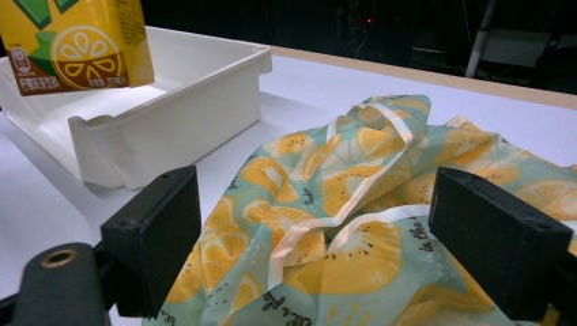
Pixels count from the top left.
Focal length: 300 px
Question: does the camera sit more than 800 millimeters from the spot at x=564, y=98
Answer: No.

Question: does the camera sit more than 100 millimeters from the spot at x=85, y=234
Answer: Yes.

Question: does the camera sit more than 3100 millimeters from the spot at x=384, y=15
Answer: No.

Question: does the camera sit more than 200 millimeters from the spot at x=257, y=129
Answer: Yes.

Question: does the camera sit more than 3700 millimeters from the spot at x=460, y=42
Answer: No.

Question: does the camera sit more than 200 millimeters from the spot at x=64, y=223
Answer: Yes.

